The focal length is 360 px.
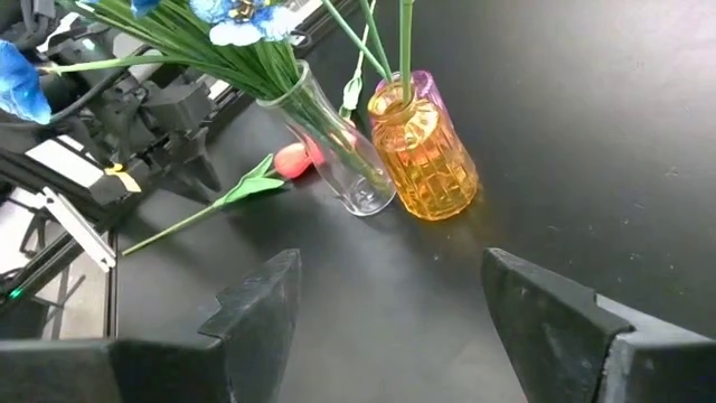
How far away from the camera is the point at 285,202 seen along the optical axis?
0.416 metres

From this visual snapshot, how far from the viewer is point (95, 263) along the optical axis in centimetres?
56.1

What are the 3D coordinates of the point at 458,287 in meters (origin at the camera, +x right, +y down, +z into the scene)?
(0.068, 0.062, 0.265)

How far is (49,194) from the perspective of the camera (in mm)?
529

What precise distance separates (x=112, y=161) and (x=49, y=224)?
3.381m

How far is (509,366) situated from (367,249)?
0.146 metres

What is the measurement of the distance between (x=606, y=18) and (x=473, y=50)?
125 millimetres

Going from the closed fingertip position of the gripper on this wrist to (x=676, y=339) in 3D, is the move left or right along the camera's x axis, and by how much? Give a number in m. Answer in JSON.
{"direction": "right", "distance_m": 0.038}

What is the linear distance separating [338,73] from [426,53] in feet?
0.449

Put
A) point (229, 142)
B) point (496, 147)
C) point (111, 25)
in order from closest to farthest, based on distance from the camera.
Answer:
point (111, 25) < point (496, 147) < point (229, 142)

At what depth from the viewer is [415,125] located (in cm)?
24.6

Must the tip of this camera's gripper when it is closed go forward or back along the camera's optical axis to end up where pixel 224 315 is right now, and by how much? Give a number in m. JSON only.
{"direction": "back", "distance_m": 0.044}

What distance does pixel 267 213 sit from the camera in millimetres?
420

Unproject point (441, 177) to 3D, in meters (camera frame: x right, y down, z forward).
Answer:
(0.056, -0.018, 0.268)

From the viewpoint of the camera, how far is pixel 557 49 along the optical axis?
0.347 metres

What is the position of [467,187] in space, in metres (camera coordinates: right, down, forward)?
(0.081, -0.012, 0.287)

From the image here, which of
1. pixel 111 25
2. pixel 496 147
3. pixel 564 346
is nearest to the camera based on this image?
pixel 564 346

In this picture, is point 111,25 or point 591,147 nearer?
point 111,25

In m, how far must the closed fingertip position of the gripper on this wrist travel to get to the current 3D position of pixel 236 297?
0.051

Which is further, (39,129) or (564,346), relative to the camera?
(39,129)

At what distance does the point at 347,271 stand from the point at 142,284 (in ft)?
1.011

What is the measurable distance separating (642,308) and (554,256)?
55mm

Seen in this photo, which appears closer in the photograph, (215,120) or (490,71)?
(490,71)

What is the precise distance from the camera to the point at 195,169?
0.431 m

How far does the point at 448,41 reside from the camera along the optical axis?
439 mm

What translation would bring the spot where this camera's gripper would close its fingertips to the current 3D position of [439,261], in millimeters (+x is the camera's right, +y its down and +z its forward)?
(47, 27, 174)

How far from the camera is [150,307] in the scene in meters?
0.429
